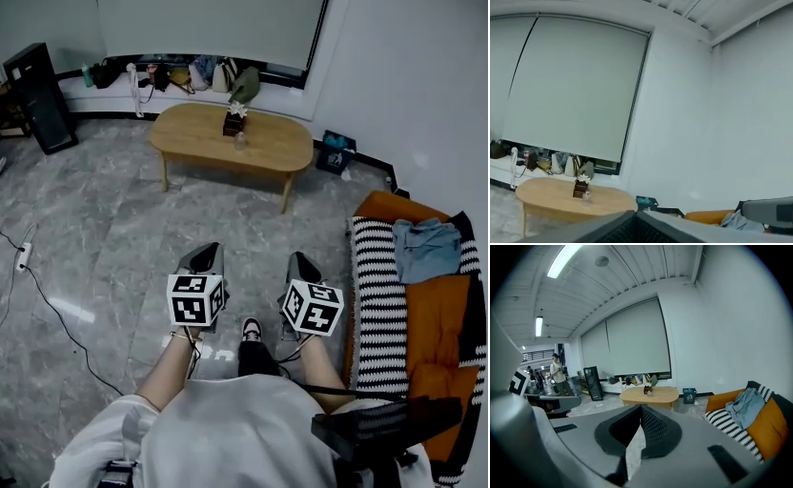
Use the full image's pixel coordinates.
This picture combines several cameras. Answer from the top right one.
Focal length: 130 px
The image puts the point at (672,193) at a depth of 1.73 m.
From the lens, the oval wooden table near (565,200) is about 0.79 m away.
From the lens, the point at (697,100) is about 1.97 m away.
